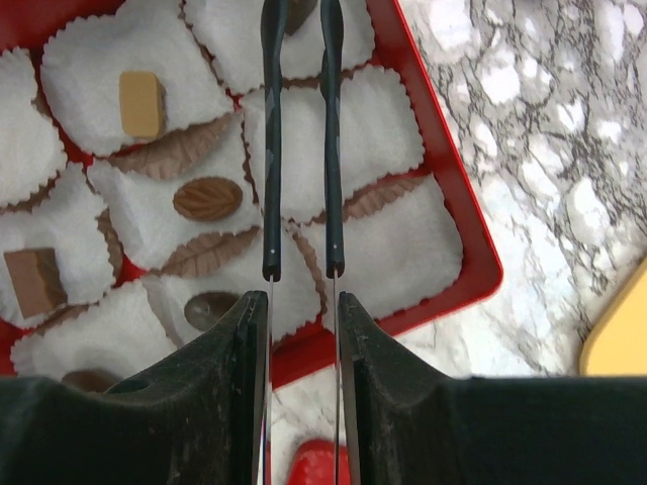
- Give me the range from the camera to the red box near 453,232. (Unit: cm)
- 23.5 centimeters
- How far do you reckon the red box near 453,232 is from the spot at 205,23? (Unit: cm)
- 16.6 centimeters
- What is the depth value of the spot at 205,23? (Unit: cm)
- 21.8 centimeters
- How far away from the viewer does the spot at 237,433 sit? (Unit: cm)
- 8.8 centimeters
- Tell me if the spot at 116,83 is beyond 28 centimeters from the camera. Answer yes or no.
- no
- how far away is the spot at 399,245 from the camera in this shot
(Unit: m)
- 0.239 meters
